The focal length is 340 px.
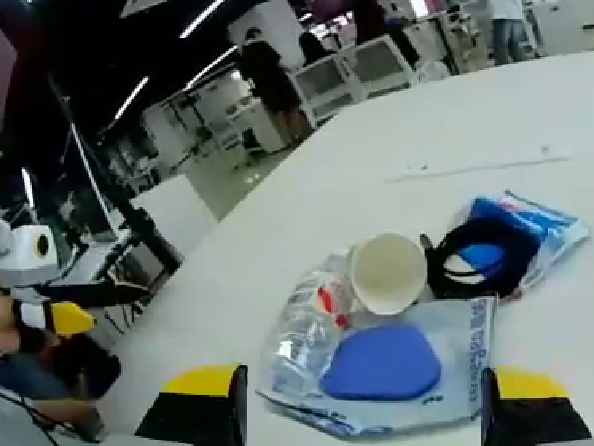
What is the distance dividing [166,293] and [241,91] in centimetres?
498.8

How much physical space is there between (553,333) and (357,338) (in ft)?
0.588

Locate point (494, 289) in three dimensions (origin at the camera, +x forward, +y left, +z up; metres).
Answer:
(0.258, -0.173, -0.060)

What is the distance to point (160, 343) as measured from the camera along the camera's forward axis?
20.76 inches

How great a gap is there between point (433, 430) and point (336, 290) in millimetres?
172

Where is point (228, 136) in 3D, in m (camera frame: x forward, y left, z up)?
(4.852, 1.047, 1.275)

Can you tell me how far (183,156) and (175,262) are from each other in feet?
16.138

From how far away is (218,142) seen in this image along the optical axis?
5.035 m

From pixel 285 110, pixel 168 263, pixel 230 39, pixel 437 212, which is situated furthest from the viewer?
pixel 230 39

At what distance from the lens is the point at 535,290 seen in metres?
0.239

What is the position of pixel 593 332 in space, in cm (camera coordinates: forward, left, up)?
(17.4, -22.2, -8.7)

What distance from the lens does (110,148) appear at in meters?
4.935

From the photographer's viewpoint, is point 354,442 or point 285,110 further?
point 285,110

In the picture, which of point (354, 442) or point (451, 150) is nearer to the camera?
point (354, 442)

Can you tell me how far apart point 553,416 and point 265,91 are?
147.59 inches

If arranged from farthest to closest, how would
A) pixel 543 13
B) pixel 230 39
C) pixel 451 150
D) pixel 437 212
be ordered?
pixel 230 39
pixel 543 13
pixel 451 150
pixel 437 212

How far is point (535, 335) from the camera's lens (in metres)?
0.208

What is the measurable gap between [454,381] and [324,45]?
3.039 m

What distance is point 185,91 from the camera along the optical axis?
509.5cm

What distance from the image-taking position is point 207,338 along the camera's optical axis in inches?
18.26

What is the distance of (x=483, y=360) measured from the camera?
0.209 metres

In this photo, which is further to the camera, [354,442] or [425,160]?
[425,160]

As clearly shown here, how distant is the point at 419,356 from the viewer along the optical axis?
25.1cm
